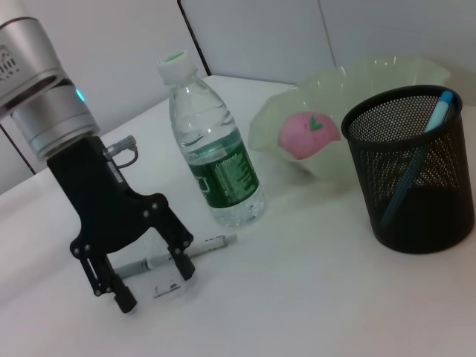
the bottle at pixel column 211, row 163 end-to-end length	17.9 cm
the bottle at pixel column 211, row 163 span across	5.8 cm
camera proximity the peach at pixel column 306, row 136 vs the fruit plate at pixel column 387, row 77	The peach
